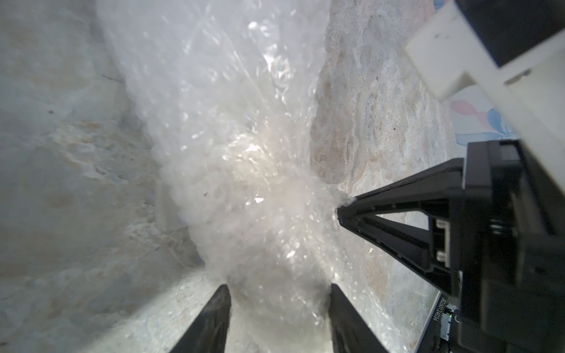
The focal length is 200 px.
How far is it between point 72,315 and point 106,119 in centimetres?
8.7

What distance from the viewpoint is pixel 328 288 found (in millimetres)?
101

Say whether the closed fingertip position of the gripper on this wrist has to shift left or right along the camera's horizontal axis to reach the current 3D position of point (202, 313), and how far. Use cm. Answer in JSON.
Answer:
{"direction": "left", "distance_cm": 2.8}

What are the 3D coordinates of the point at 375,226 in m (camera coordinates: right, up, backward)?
(0.070, -0.032, -0.144)

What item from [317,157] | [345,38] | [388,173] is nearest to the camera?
[317,157]

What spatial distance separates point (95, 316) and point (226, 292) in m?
0.066

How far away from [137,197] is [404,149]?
0.303 m

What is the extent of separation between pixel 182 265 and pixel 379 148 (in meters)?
0.225

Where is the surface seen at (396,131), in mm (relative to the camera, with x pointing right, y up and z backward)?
(155, 58, -259)

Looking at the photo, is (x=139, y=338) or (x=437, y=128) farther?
(x=437, y=128)

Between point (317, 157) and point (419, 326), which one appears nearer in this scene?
point (317, 157)

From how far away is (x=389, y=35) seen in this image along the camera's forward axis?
25.0 centimetres

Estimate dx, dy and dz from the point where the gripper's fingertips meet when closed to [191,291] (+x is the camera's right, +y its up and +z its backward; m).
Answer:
(-0.051, -0.012, -0.022)

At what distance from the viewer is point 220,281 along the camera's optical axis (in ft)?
0.388

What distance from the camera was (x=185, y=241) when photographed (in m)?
0.116

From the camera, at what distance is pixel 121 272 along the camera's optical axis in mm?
100

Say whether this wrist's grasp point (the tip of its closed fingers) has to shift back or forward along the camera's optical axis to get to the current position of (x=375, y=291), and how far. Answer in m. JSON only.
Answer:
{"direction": "forward", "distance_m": 0.128}

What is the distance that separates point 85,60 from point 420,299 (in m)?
0.426

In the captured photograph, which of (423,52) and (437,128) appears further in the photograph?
(437,128)

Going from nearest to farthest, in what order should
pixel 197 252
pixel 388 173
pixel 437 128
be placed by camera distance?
1. pixel 197 252
2. pixel 388 173
3. pixel 437 128

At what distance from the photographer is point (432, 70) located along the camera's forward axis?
0.090 meters

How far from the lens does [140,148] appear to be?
0.344 feet

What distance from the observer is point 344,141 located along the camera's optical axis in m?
0.197

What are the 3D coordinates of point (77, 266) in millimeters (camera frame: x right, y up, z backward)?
(-93, -38, -91)

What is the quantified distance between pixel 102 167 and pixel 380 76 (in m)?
0.274

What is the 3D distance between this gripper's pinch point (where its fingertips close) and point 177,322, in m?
0.066

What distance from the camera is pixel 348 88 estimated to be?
20.2 cm
